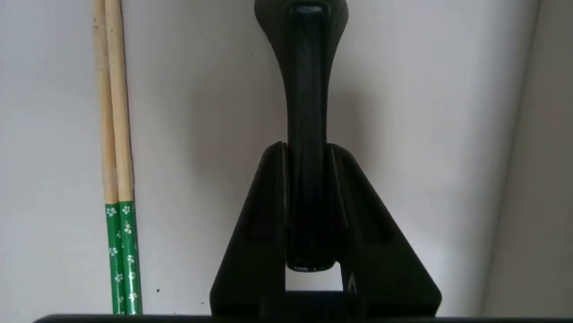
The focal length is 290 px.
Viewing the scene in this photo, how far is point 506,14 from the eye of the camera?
0.150 metres

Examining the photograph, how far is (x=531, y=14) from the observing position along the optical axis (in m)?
0.153

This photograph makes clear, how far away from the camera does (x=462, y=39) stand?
148 mm

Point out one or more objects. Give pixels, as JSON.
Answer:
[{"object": "chopsticks", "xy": [114, 135]}, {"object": "spoon handle", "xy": [304, 54]}]
